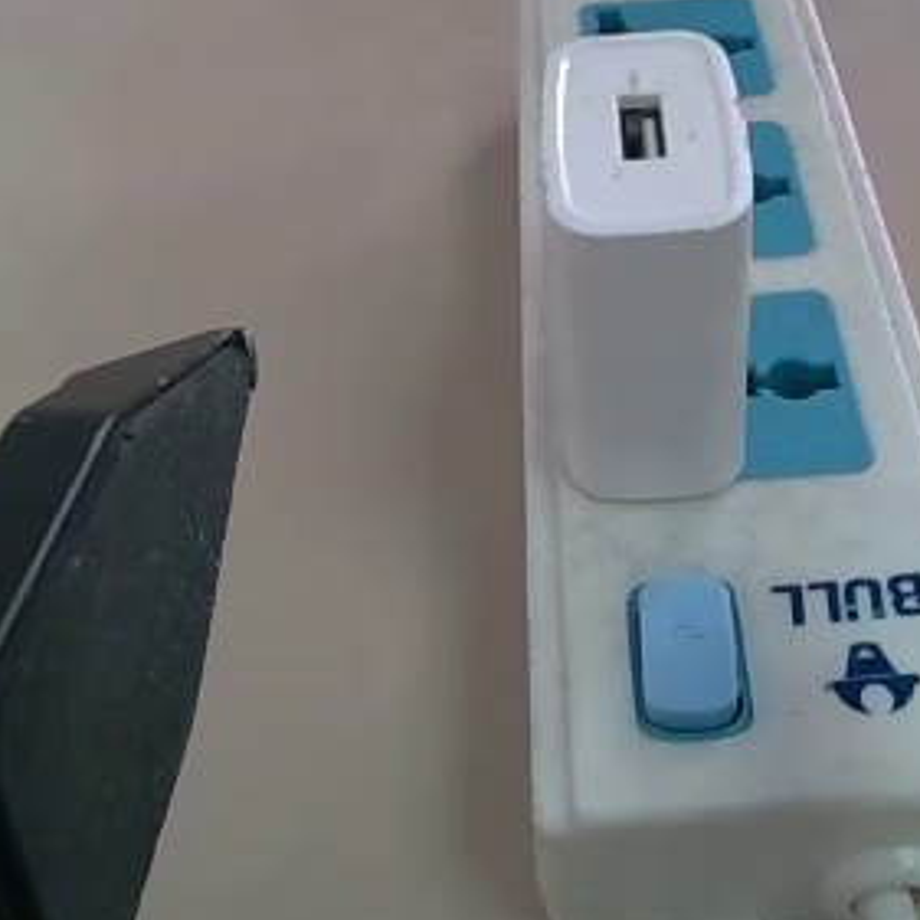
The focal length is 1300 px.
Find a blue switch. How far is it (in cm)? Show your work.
Position in the image: (682, 620)
Opposite edges: (681, 576), (695, 739)
Span in pixels = sqrt((695 - 681)**2 + (739 - 576)**2) = 164 px
Real span ~ 1.9 cm
Depth = focal length * real span / span in pixels = 1300 * 1.9 / 164 = 15.1 cm
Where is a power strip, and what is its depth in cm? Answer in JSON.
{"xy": [879, 784], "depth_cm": 13.8}
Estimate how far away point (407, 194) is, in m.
0.263
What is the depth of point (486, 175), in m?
0.266
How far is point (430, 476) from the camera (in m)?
0.211
